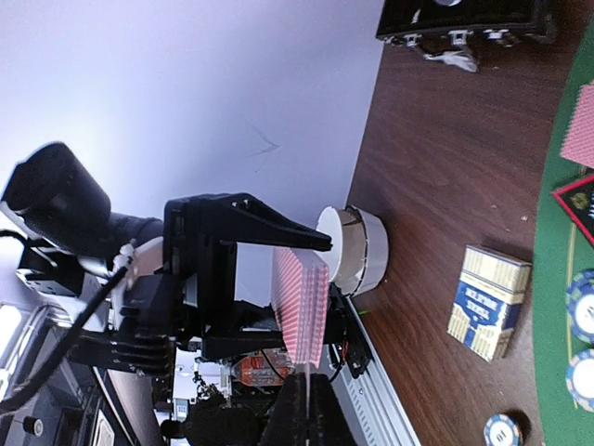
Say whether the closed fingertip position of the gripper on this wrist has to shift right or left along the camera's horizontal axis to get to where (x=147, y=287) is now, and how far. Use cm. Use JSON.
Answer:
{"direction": "left", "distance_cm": 7.5}

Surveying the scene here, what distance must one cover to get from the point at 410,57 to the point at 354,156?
0.251 metres

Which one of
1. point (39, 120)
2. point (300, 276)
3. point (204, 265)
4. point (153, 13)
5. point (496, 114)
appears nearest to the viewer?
point (300, 276)

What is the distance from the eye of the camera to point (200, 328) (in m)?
0.205

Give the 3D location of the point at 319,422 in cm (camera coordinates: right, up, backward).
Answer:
(0.4, -4.9, -6.5)

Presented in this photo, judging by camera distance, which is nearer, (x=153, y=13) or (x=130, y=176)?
(x=153, y=13)

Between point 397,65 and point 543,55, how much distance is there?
26.9 cm

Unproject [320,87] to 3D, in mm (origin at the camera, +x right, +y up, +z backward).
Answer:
(35, 244, -544)

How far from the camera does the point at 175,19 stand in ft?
1.447

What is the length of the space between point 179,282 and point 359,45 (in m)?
0.532

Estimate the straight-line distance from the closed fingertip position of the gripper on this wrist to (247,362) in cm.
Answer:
89.5

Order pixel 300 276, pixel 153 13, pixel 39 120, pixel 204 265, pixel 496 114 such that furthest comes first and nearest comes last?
1. pixel 39 120
2. pixel 153 13
3. pixel 496 114
4. pixel 204 265
5. pixel 300 276

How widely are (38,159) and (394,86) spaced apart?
459 millimetres

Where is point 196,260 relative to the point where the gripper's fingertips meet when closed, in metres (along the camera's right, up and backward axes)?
(-0.065, 0.031, -0.089)

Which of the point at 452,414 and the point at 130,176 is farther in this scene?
the point at 130,176

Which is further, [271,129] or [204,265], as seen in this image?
[271,129]

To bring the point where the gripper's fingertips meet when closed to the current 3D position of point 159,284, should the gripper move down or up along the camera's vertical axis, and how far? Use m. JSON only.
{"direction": "up", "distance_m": 0.023}

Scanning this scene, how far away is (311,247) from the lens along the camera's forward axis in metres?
0.189

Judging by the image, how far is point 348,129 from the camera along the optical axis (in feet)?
1.926

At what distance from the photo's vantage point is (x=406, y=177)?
1.348 ft

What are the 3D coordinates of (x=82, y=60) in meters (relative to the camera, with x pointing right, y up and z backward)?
(-0.405, 0.295, -0.431)

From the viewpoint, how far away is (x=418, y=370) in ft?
1.129

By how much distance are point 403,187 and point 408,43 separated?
19.5cm

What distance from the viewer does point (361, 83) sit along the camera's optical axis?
0.546 m

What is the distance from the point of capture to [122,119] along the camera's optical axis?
19.93 inches

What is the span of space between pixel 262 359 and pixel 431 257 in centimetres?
71.3

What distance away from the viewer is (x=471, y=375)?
0.258m
